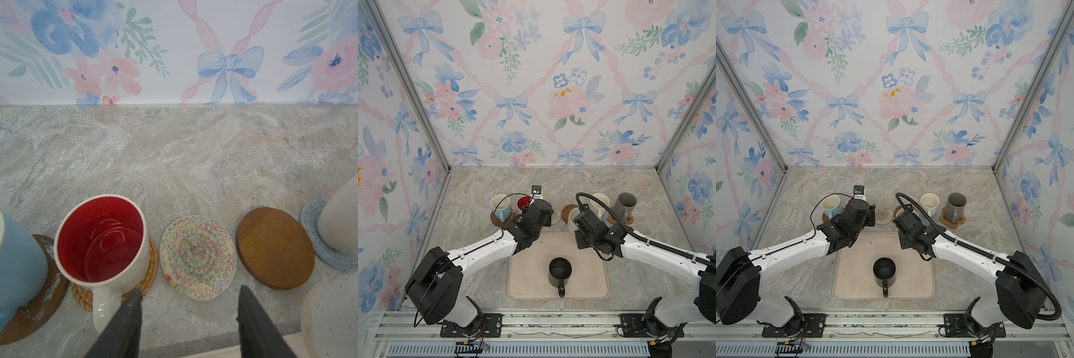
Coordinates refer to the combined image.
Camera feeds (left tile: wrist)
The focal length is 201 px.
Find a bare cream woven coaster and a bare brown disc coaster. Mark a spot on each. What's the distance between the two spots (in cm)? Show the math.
Bare cream woven coaster: at (197, 257), depth ≈ 26.9 cm
Bare brown disc coaster: at (275, 247), depth ≈ 28.1 cm
Offset across the image ≈ 11.0 cm
Depth offset = 28.1 − 26.9 = 1.2 cm
Distance = √(offset across the image² + depth offset²) = √(11.0² + 1.2²) = 11.1 cm
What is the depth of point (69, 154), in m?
0.35
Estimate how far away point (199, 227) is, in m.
0.29
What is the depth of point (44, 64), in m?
0.38
